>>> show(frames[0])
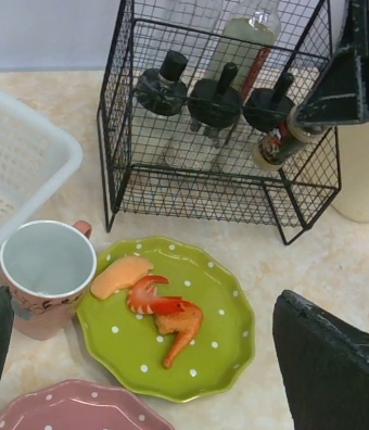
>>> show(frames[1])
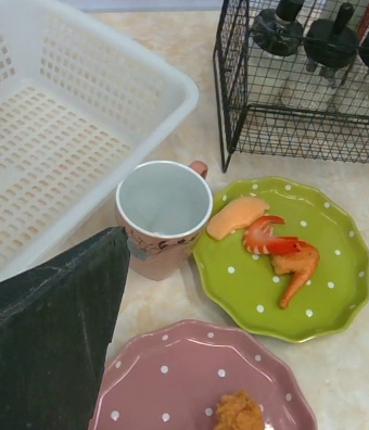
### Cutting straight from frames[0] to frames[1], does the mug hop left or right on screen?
Right

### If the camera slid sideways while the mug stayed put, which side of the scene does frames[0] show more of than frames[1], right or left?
Right

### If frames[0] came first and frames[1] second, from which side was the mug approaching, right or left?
Left

